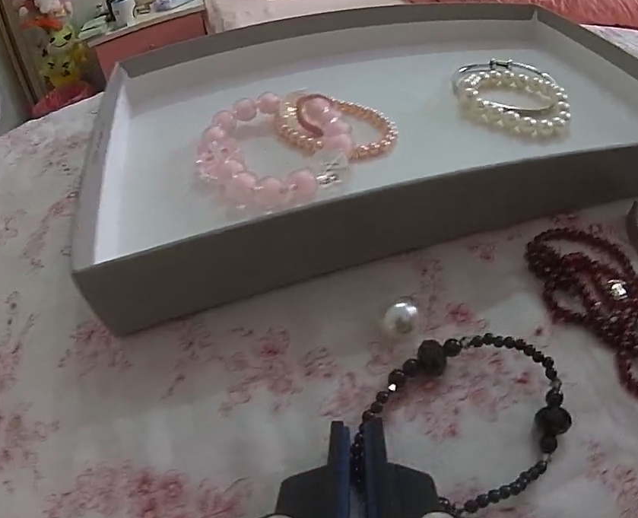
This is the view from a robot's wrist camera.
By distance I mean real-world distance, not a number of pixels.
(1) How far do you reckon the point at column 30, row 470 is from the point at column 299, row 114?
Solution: Just about 19.7 cm.
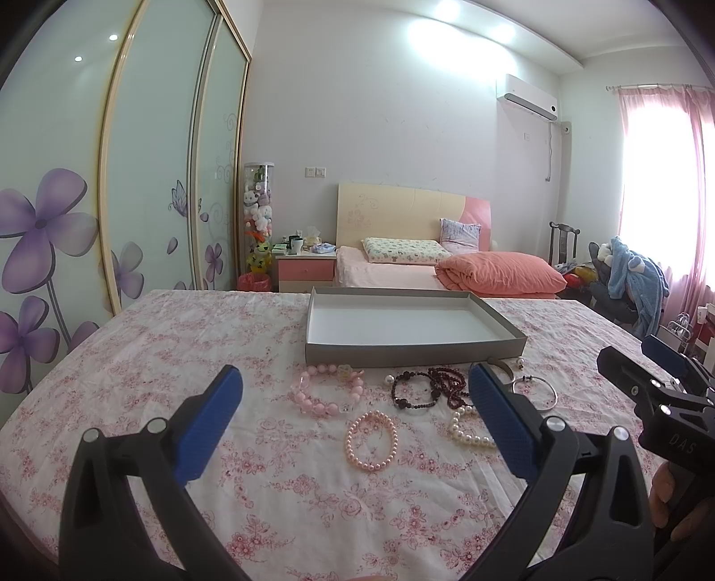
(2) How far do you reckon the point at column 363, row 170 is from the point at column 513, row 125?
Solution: Just about 177.9 cm.
